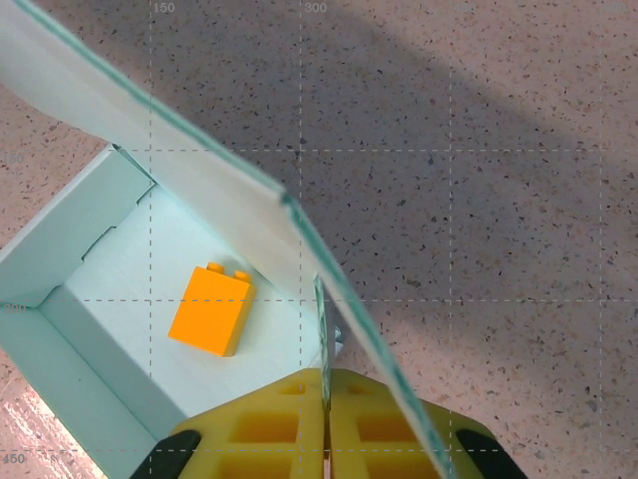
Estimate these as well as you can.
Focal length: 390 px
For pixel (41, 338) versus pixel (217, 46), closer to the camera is pixel (41, 338).
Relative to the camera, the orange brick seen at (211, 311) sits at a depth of twenty centimetres.
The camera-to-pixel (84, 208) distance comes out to twenty-one centimetres.
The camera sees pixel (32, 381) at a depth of eighteen centimetres.
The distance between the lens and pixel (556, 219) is twenty-two centimetres.
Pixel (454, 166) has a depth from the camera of twenty-three centimetres.
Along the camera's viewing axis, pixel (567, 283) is twenty centimetres out.
